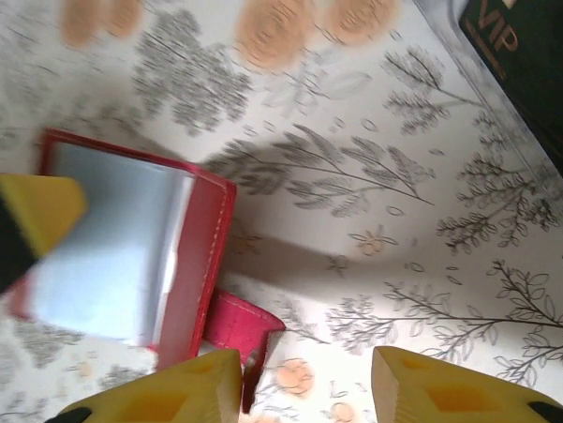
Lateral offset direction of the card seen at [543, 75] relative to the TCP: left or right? The answer is right.
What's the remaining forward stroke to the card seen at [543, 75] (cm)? 4.6 centimetres more.
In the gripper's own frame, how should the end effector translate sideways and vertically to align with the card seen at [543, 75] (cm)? The gripper should go 7.1 centimetres right and 6.6 centimetres up.
